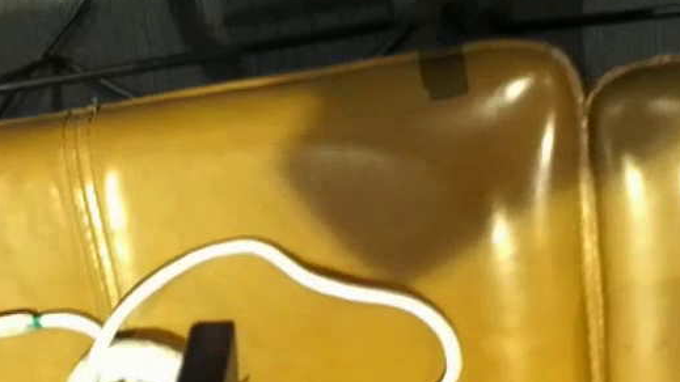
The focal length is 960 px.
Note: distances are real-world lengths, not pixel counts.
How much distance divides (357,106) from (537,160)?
0.083 metres

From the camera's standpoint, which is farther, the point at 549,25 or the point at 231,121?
the point at 549,25

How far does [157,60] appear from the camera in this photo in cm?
109.7

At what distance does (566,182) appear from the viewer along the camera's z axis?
420 millimetres

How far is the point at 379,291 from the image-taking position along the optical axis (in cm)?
43.2

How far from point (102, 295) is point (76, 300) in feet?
0.042

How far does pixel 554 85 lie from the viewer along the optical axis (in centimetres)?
41.8

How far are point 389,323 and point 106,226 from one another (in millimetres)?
138

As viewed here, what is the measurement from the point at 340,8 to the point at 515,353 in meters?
0.742

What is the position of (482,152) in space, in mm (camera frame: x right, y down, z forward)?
(62, -16, 421)

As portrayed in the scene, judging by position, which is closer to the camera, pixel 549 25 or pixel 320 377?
pixel 320 377

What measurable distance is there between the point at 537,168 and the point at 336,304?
0.109 metres

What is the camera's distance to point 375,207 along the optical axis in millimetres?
429

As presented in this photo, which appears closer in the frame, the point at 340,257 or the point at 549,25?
the point at 340,257

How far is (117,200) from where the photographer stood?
1.451 feet

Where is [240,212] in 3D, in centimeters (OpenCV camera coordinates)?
(-4.5, 1.0, 43.7)

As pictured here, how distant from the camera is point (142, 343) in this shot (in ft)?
1.458

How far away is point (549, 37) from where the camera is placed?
1.112 meters

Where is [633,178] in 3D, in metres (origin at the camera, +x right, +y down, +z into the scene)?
(0.127, -0.005, 0.418)

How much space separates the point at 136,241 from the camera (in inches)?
17.43

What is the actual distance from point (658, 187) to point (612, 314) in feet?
0.195
